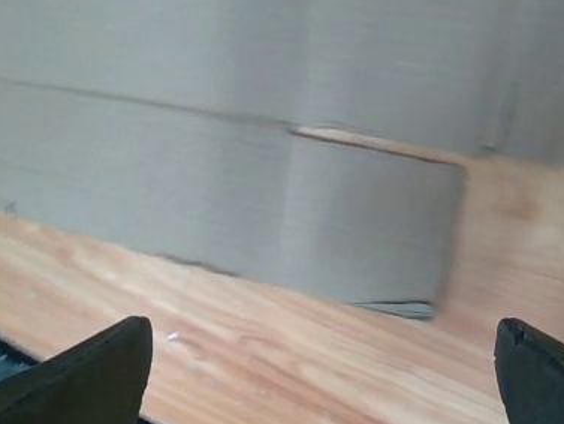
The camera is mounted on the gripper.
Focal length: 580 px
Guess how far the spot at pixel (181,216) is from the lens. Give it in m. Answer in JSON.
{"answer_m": 0.232}

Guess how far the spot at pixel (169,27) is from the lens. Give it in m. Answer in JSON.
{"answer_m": 0.205}

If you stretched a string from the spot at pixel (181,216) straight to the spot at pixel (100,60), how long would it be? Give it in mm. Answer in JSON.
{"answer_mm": 64}

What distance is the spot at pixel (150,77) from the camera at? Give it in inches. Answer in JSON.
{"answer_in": 8.5}

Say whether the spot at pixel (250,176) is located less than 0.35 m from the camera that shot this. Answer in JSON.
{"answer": true}

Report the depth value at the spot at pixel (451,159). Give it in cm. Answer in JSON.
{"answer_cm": 17.7}

